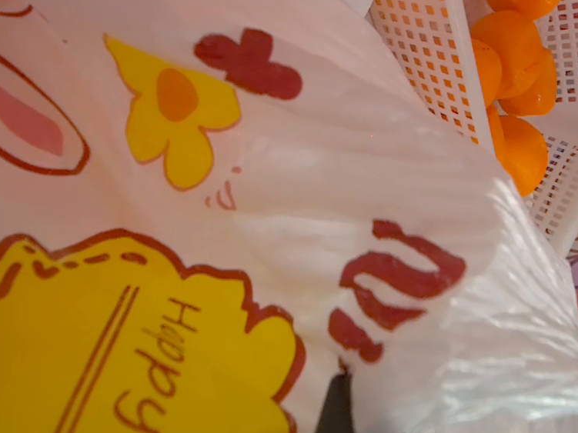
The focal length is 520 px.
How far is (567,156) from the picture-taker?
20.89 inches

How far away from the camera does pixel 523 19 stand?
42.3 cm

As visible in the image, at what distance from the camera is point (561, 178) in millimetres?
517

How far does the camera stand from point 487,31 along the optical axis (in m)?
0.418

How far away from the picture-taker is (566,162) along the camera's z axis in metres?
0.526

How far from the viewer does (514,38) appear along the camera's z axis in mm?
414

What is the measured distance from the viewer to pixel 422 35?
0.325m

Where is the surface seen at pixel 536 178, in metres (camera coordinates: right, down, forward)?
(0.234, -0.034, 0.467)

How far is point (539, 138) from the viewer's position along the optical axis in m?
0.467

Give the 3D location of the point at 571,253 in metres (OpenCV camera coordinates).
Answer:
(0.390, 0.047, 0.692)

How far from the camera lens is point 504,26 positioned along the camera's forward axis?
1.364 ft
